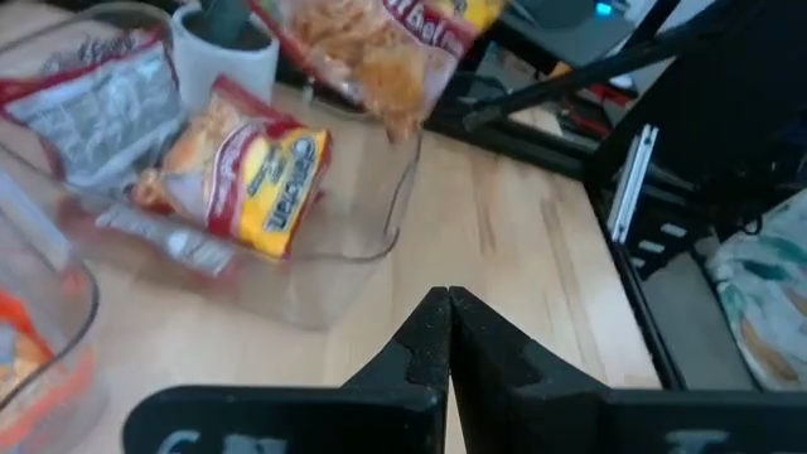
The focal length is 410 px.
Need depth of the packet at (x=236, y=178) from the camera.
(1) 28 centimetres (2) 47 centimetres

(1)

Jaw opening for the packet at (x=236, y=178)?
(1) 10 centimetres (2) 90 centimetres (3) 21 centimetres (4) 44 centimetres

(1)

